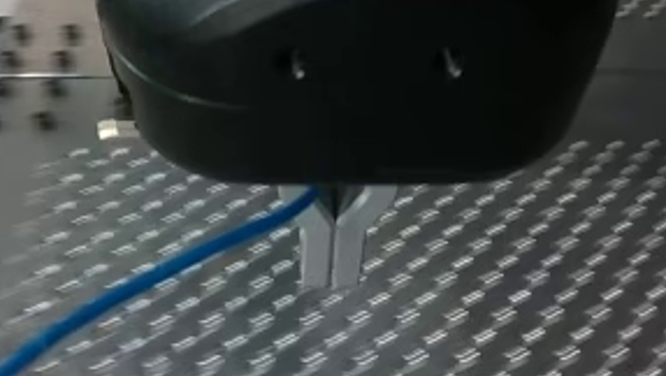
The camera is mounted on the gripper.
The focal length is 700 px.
Operator: What's the depth to the surface at <284, 342>?
(A) 0.884 m
(B) 0.493 m
(C) 0.275 m
Robot: (C)
Operator: What's the straight distance from the surface at <353, 319> over to the surface at <646, 117>?
(A) 0.225 m
(B) 0.127 m
Robot: (A)
Operator: The surface at <52, 168> is how far from the camera?
(A) 0.568 m
(B) 0.948 m
(C) 1.582 m
(D) 0.341 m
Robot: (D)
